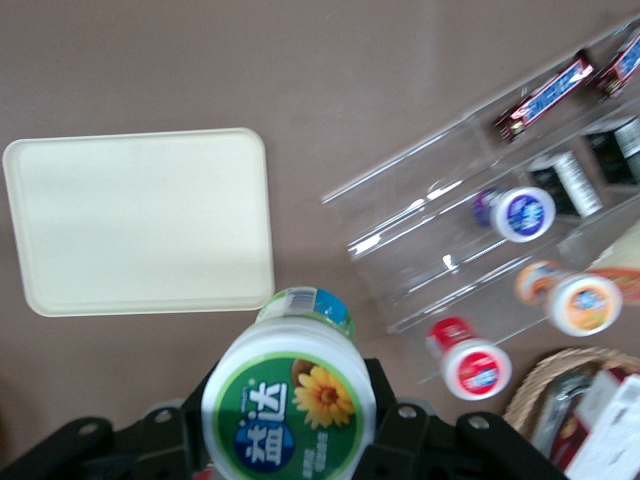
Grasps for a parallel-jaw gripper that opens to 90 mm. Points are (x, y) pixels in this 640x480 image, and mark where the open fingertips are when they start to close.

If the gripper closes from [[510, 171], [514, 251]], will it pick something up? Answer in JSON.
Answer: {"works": true}

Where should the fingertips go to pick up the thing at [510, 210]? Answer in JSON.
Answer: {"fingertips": [[503, 247], [520, 176]]}

